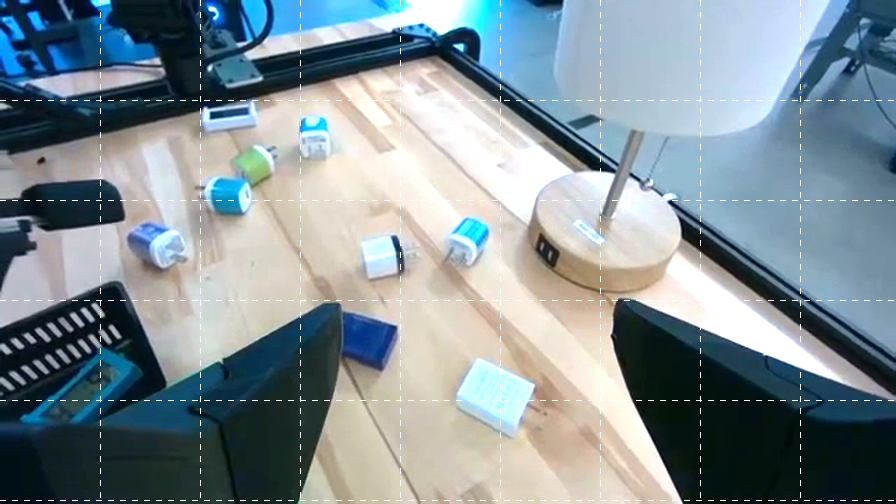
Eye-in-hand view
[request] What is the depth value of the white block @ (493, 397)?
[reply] 320 millimeters
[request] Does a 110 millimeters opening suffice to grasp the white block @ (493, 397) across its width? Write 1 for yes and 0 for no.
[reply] 1
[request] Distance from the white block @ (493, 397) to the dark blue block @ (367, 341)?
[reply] 105 millimeters
